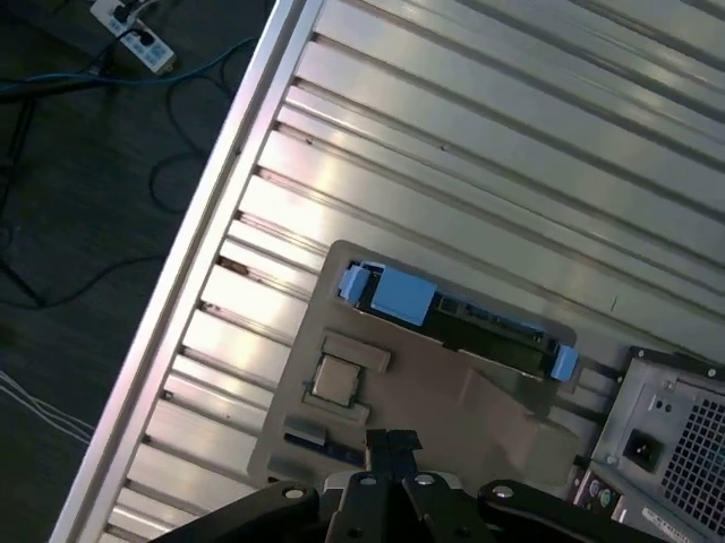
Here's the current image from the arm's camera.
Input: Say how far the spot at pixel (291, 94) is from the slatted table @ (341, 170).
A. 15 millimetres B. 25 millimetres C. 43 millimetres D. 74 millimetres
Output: D
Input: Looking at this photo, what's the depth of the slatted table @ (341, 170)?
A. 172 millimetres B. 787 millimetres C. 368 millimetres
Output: C
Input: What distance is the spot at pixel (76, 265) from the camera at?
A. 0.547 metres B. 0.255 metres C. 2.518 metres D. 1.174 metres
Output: D
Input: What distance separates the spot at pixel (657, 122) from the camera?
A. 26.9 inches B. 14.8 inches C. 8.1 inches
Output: B
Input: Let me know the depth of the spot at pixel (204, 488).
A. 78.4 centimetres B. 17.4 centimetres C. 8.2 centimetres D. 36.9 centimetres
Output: D
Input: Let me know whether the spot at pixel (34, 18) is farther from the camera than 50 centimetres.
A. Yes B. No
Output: A
